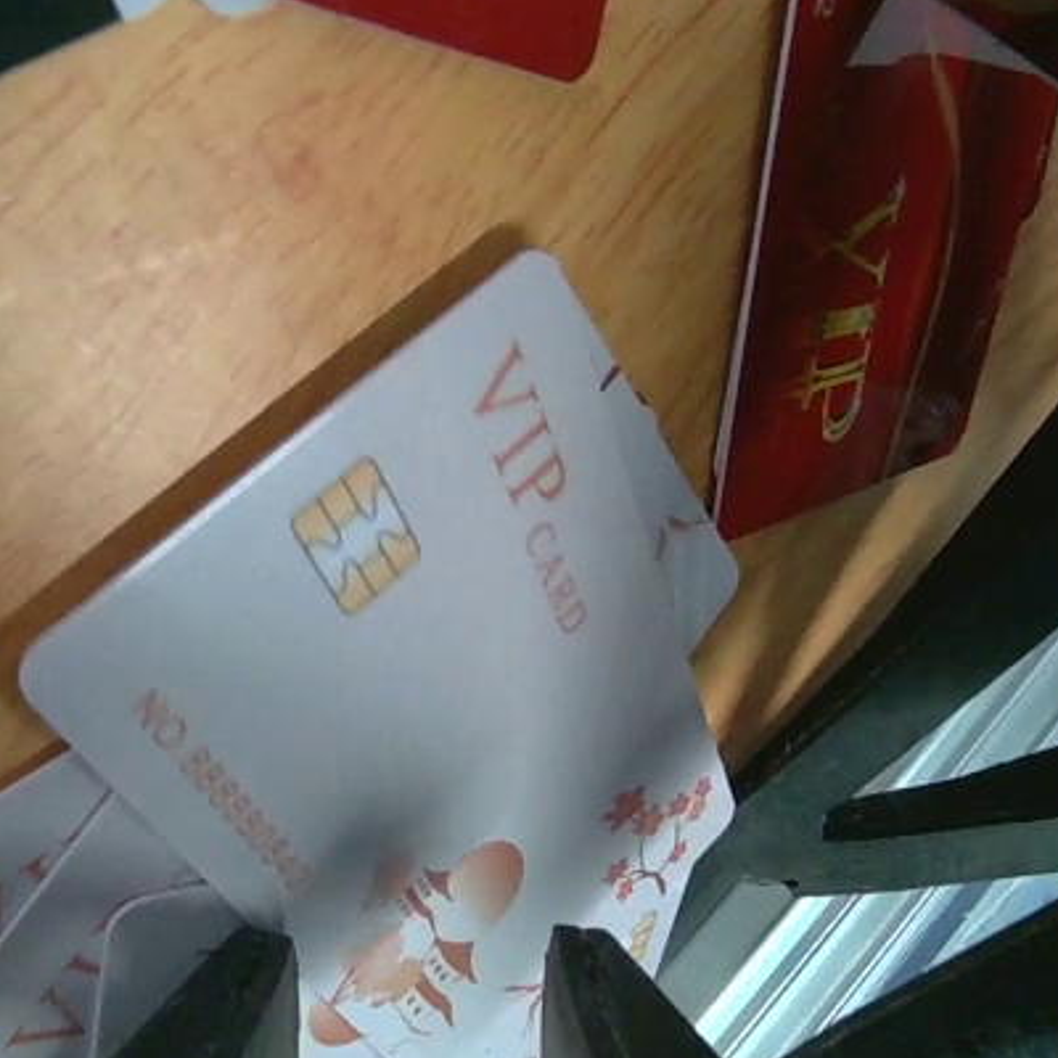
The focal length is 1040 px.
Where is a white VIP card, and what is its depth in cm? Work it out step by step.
Pixel: (376, 689)
Edge pixels: (222, 896), (628, 494)
Span in pixels = √((628 - 222)² + (896 - 494)²) = 571 px
Physical span ≈ 5.5 cm
Distance from the camera = focal length × physical span / span in pixels = 1040 × 5.5 / 571 = 10.0 cm
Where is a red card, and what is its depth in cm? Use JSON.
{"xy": [540, 30], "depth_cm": 7.8}
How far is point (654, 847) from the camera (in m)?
0.130
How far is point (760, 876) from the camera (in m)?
0.146
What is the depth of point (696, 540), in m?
0.116
